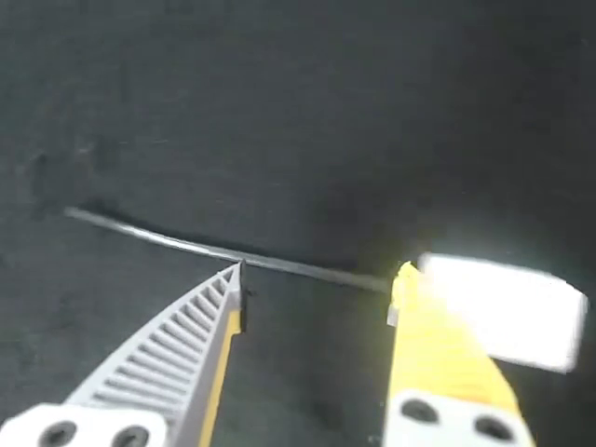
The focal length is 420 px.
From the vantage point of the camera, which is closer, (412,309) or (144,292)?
(412,309)

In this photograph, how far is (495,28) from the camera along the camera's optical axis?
0.528 ft

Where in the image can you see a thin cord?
(187, 244)

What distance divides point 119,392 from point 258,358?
0.10m

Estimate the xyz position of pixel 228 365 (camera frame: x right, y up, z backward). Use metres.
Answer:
(-0.023, -0.059, -0.170)

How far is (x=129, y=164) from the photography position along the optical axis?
0.17 meters

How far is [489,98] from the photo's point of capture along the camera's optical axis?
0.532ft

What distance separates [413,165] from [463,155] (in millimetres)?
19

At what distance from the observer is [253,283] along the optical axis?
168mm

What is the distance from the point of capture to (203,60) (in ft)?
0.54

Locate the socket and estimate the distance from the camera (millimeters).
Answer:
[507, 312], 163 millimeters

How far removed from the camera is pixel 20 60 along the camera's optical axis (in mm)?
167

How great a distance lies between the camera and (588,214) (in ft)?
0.53

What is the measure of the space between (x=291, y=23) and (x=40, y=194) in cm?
11.9

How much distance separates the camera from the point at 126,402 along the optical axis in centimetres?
7.7

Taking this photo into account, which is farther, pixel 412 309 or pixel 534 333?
pixel 534 333

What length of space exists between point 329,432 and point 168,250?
9.7cm

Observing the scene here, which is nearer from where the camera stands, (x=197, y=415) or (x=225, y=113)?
(x=197, y=415)

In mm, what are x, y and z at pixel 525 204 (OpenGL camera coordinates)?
(91, 5, -163)
